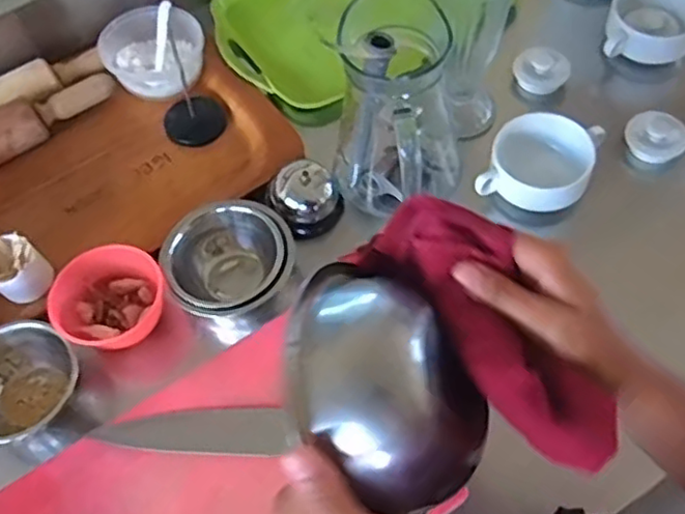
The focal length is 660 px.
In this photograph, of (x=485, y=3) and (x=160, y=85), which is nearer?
(x=485, y=3)

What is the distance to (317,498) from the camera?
0.273 m

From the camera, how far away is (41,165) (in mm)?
781

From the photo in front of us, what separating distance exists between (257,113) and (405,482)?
22.37 inches

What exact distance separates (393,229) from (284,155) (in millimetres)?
421

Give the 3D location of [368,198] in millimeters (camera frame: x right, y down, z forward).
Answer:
(28, -61, 703)

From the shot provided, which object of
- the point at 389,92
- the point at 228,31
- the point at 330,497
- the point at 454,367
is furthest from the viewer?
the point at 228,31

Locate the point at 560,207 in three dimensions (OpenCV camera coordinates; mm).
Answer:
(224, -50, 668)

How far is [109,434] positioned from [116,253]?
17.3 cm

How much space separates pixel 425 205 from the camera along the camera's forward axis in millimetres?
324

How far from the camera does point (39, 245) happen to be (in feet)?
2.343

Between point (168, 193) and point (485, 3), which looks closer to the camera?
point (485, 3)

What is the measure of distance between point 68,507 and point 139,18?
54.9 cm

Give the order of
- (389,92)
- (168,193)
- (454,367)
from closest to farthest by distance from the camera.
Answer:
(454,367) → (389,92) → (168,193)

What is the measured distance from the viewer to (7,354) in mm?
615

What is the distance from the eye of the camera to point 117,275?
2.201 feet

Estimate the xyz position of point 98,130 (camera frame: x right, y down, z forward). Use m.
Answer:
(-0.284, -0.148, 0.804)

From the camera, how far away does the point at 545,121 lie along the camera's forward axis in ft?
2.300

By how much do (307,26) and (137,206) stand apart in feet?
1.054

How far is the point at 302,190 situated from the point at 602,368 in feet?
1.447

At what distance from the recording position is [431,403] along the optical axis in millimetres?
296

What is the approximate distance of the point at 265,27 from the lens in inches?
33.33

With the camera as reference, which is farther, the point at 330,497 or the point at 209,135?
the point at 209,135
